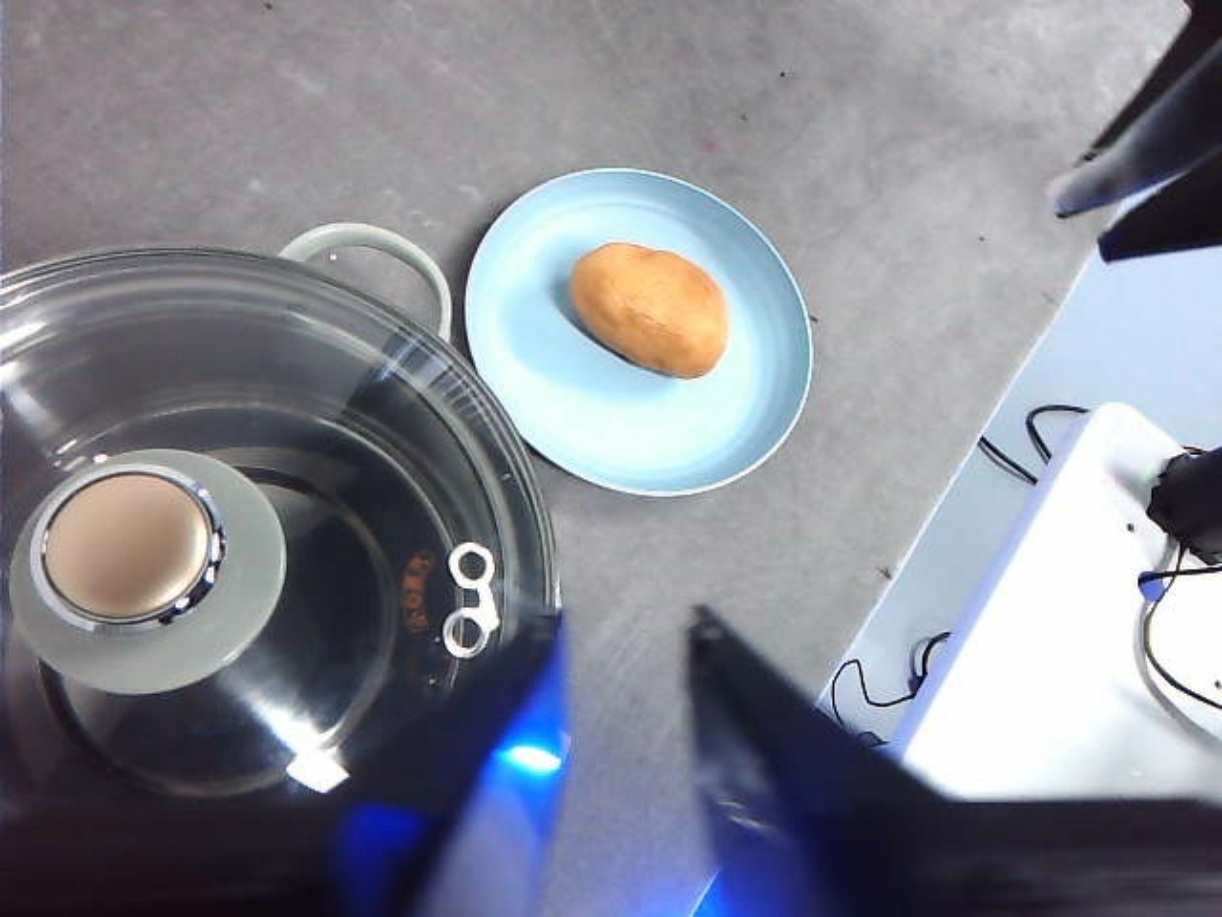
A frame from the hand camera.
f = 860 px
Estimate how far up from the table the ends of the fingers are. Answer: ~30.8 centimeters
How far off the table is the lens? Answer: ~43.8 centimeters
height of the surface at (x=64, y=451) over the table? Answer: ~10.5 centimeters
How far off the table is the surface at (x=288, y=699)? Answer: ~7.3 centimeters
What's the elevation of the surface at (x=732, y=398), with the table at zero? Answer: ~0.0 centimeters
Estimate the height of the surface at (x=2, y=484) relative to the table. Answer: ~11.1 centimeters
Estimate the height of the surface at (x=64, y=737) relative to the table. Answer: ~6.4 centimeters
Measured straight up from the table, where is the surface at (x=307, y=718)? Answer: ~7.2 centimeters
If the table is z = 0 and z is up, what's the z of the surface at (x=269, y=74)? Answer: ~0.0 centimeters
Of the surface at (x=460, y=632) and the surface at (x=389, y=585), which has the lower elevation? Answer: the surface at (x=389, y=585)
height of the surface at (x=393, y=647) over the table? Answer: ~7.8 centimeters
